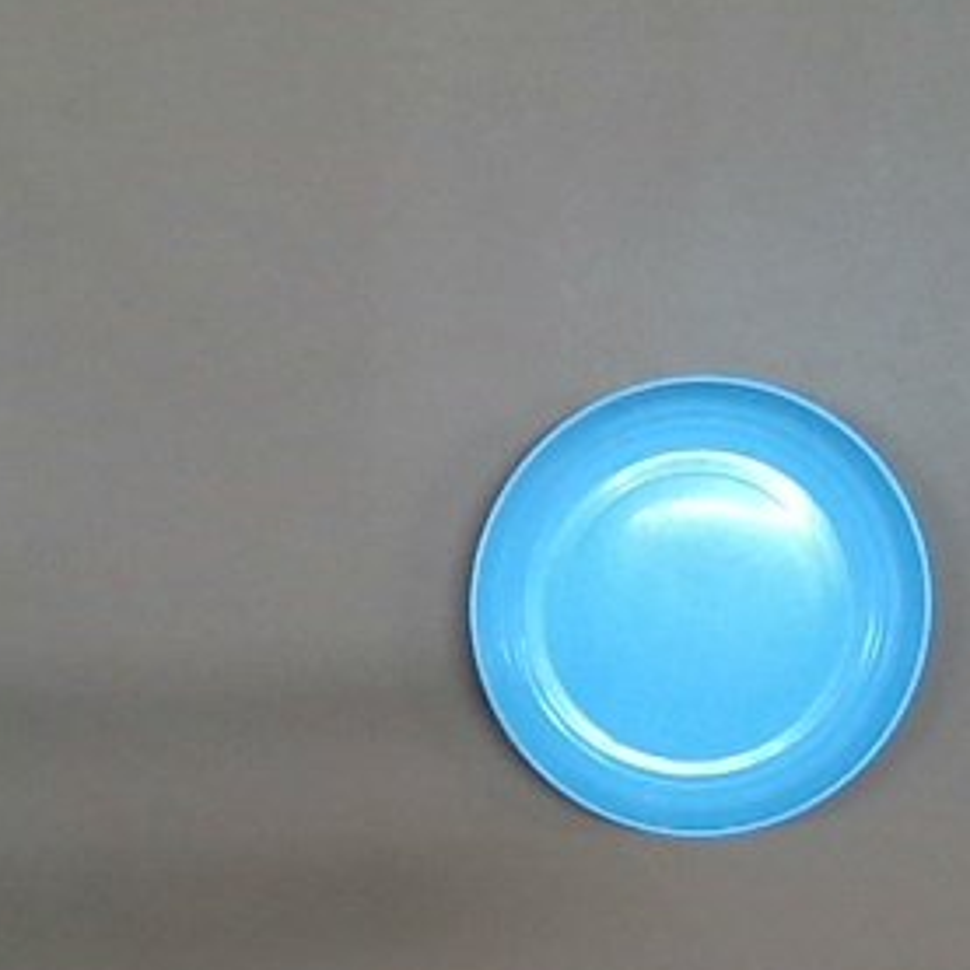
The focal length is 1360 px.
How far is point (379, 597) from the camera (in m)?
0.604
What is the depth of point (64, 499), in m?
0.600
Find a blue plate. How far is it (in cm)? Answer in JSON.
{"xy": [705, 579], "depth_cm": 59.7}
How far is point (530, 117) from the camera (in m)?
0.575
